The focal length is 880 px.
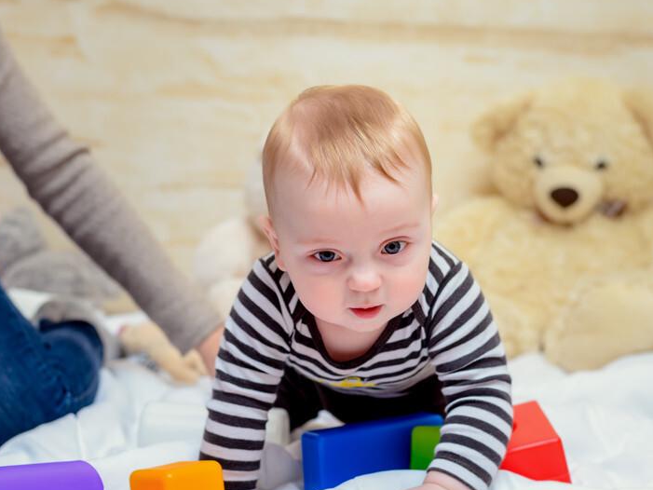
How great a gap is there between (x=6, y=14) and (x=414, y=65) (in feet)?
2.32

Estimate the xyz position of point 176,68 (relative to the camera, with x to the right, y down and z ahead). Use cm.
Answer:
(-26, -31, 155)

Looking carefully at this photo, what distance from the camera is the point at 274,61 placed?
1552 mm

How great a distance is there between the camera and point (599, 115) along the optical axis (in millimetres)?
1430

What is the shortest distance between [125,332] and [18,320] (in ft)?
1.04

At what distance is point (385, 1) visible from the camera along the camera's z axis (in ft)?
5.06

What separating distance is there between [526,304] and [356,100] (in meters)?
0.78

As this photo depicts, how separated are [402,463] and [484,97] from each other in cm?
88

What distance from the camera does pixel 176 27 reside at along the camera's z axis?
60.5 inches

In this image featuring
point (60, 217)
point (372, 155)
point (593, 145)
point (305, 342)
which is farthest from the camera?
point (593, 145)

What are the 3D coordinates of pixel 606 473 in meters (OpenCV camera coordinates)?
(0.28, 0.23, 0.87)

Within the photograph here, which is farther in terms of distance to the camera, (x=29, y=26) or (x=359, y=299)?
(x=29, y=26)

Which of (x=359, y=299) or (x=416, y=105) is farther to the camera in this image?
(x=416, y=105)

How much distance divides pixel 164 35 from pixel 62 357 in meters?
0.69

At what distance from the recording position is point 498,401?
793 mm

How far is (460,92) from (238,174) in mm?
421

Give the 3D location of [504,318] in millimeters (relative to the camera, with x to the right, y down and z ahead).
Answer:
(271, 112, 1344)

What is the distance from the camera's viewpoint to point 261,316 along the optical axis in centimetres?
81

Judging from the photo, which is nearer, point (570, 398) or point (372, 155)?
point (372, 155)

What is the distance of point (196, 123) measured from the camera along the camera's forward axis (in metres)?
1.57

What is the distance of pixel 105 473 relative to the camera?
0.82 m

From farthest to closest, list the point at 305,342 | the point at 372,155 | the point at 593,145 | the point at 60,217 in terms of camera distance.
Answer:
the point at 593,145 > the point at 60,217 > the point at 305,342 > the point at 372,155

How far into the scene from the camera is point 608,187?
145cm
